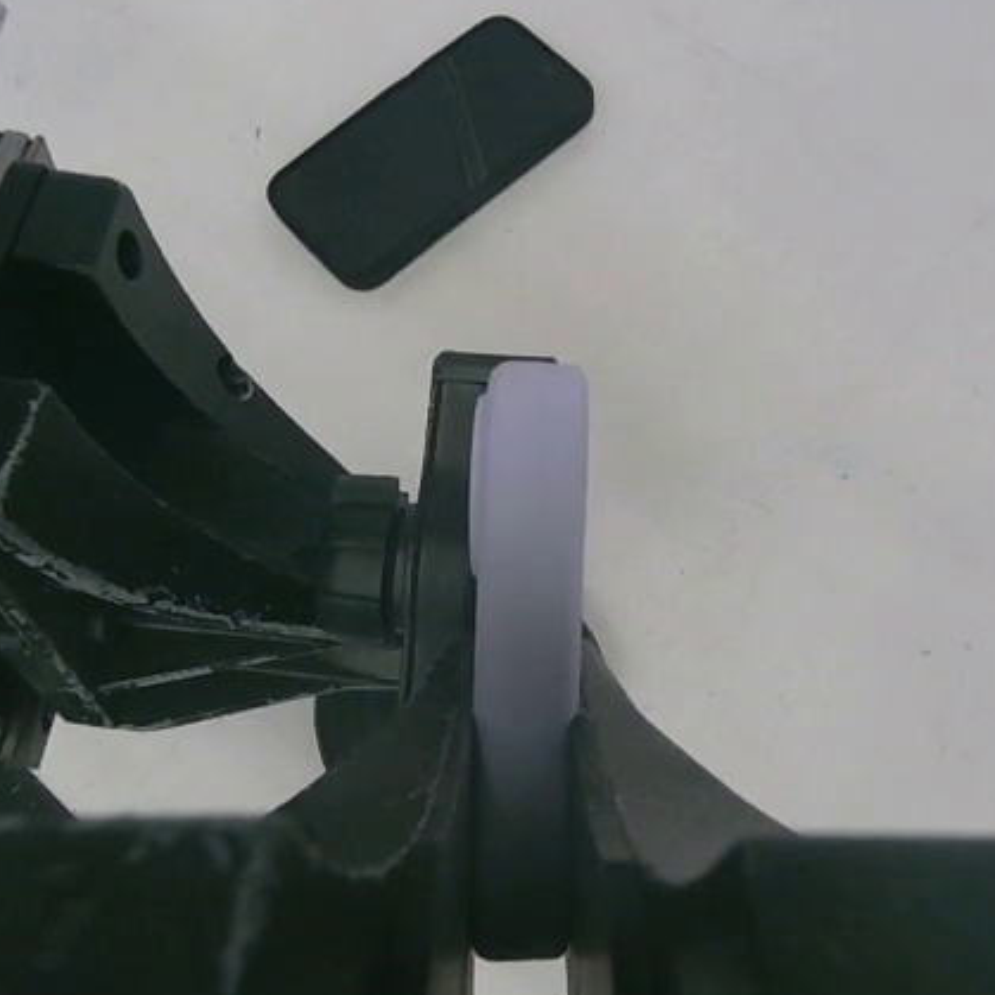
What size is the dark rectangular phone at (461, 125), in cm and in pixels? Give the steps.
Real size ≈ 15.1 cm
Endpoints: (307, 245), (555, 53)
Apparent size = √((555 − 307)² + (245 − 53)²) = 314 px
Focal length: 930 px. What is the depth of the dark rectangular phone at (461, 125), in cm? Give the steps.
Depth = focal length × real size / apparent size = 930 × 15.1 / 314 = 44.7 cm
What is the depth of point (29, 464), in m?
0.132
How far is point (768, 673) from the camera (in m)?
0.361
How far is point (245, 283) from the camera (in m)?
0.421
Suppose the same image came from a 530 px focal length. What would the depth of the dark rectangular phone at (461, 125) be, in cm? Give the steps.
Depth = focal length × real size / apparent size = 530 × 15.1 / 314 = 25.5 cm
